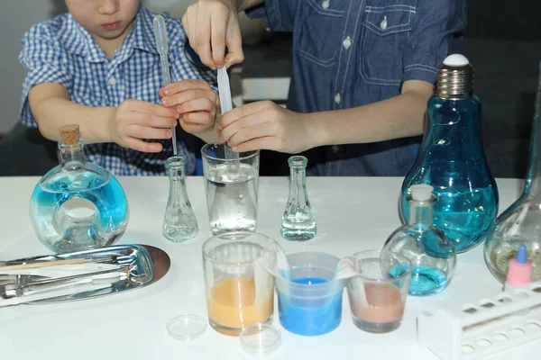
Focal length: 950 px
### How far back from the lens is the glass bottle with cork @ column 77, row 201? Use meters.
0.971 m

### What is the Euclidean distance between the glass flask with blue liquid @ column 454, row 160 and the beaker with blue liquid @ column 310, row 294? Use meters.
0.213 m

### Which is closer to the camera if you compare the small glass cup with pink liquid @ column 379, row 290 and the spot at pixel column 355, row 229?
the small glass cup with pink liquid @ column 379, row 290

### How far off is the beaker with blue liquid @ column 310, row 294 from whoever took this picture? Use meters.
0.803 m

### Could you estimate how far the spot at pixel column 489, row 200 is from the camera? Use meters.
0.915 m

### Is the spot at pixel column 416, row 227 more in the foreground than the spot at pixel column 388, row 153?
yep

